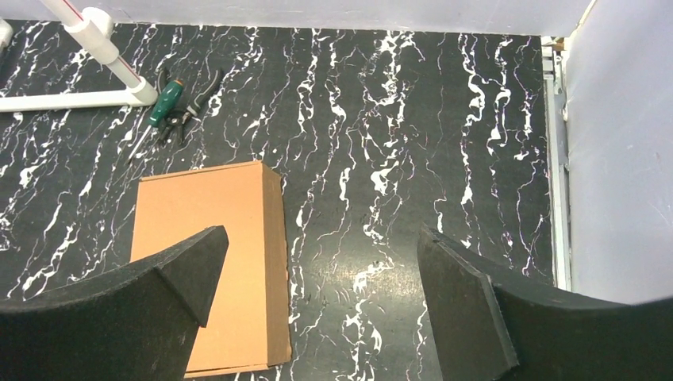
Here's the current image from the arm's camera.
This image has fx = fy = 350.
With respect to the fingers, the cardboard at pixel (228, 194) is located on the left.
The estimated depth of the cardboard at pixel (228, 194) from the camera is 46.3 centimetres.
